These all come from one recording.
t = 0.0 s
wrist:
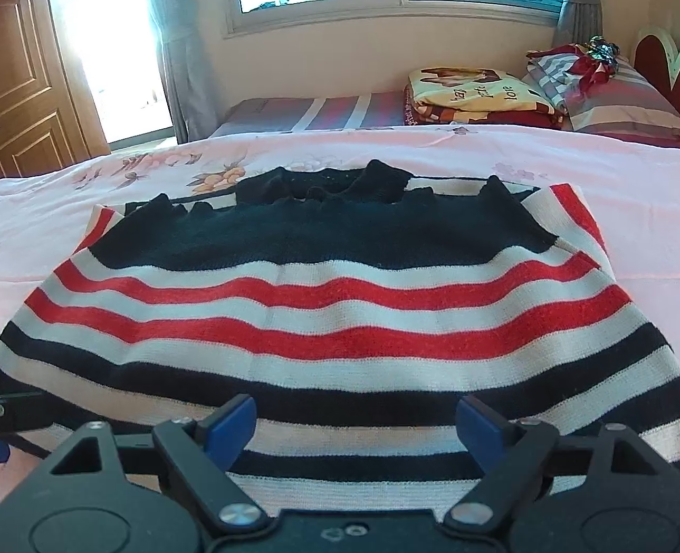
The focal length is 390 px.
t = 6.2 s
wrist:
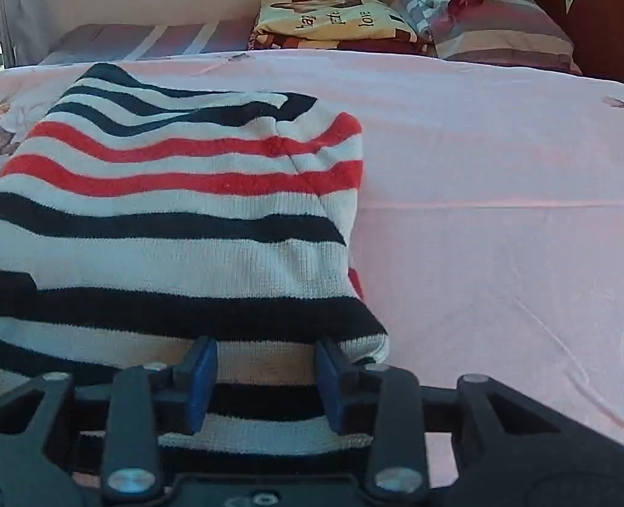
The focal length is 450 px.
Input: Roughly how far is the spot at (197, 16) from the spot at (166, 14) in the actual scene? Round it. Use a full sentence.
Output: The spot at (197, 16) and the spot at (166, 14) sit about 0.13 m from each other.
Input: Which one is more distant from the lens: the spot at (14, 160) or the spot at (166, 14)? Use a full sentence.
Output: Depth comparison of the spot at (14, 160) and the spot at (166, 14): the farther is the spot at (166, 14).
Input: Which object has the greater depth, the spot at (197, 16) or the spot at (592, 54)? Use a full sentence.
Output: When the spot at (197, 16) and the spot at (592, 54) are compared by camera distance, the farther is the spot at (197, 16).
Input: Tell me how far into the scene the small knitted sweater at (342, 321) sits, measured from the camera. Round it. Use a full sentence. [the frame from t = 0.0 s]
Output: Relative to the camera, the small knitted sweater at (342, 321) sits at a depth of 0.20 m.
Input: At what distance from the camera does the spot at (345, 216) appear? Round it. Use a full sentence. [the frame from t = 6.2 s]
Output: Relative to the camera, the spot at (345, 216) sits at a depth of 0.22 m.
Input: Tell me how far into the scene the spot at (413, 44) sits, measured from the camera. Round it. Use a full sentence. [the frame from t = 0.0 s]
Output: The z-distance from the camera to the spot at (413, 44) is 1.56 m.
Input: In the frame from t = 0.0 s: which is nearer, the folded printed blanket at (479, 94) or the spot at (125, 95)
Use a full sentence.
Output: Comparing how far the folded printed blanket at (479, 94) and the spot at (125, 95) are from the camera, the nearer is the folded printed blanket at (479, 94).
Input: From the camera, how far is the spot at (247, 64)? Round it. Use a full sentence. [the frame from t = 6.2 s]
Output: The distance from the camera to the spot at (247, 64) comes out to 0.44 m.
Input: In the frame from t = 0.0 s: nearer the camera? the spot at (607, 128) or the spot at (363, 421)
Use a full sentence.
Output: Comparing the spot at (607, 128) and the spot at (363, 421), the smaller distance from the camera belongs to the spot at (363, 421).
